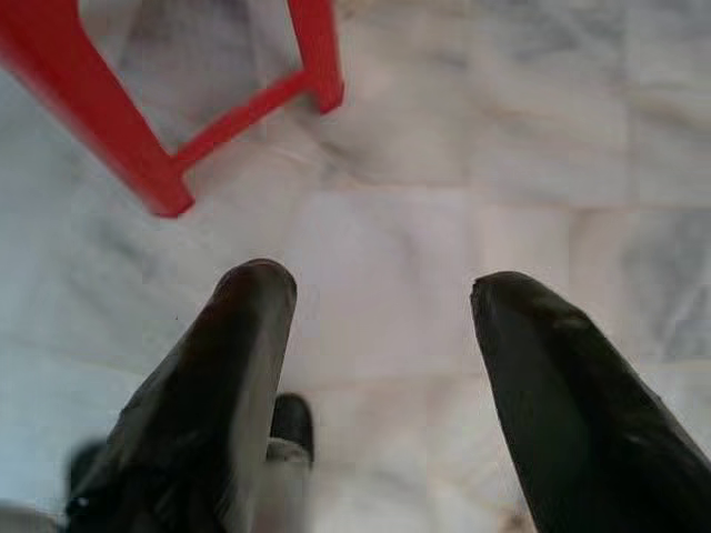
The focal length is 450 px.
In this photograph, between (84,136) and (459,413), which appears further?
(459,413)

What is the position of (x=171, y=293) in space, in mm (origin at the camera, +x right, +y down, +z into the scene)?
(-256, 48, 626)

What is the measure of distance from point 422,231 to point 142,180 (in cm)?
38.3

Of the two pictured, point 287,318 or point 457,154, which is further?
point 457,154

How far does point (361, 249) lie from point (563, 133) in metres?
0.446

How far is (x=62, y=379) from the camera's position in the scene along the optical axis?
601 mm

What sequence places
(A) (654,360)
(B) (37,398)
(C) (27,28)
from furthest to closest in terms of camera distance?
(A) (654,360) → (B) (37,398) → (C) (27,28)

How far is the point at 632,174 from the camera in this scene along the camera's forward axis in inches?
32.02

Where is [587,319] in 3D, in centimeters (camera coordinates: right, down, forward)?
(4.0, 1.0, 7.7)

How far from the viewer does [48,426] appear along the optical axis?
0.592 meters

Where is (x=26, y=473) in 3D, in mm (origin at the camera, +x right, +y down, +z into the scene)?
(-428, 278, 584)

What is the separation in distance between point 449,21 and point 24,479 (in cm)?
95.0

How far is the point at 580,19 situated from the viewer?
82.3 cm

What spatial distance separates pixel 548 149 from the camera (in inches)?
31.25

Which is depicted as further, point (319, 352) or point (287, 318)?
point (319, 352)

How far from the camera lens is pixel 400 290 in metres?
0.658

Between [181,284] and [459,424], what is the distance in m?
0.442

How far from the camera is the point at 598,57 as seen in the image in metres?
0.822

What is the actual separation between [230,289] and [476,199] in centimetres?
66.9

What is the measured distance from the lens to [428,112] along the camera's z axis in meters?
0.742

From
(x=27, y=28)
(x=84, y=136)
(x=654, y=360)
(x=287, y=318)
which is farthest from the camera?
(x=654, y=360)

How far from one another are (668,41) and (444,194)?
55.1cm

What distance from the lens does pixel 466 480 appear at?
636 mm
